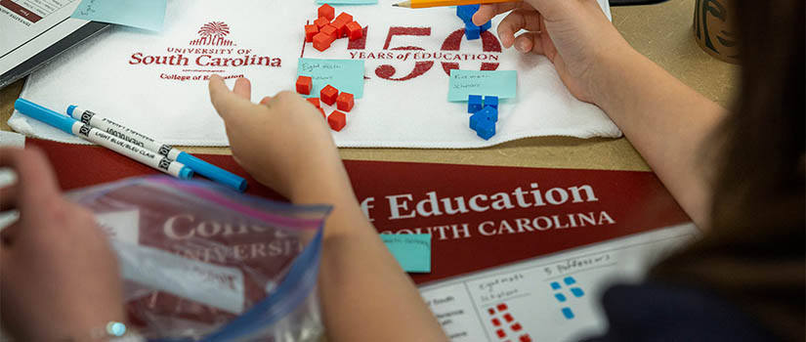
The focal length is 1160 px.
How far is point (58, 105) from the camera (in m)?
0.853
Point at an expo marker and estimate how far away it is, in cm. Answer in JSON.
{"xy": [102, 138], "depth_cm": 81.5}
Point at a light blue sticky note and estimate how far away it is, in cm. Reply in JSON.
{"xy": [482, 84], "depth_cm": 87.4}
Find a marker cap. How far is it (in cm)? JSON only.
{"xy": [212, 172], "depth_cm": 79.5}
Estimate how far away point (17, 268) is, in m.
0.617
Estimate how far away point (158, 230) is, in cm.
66.6
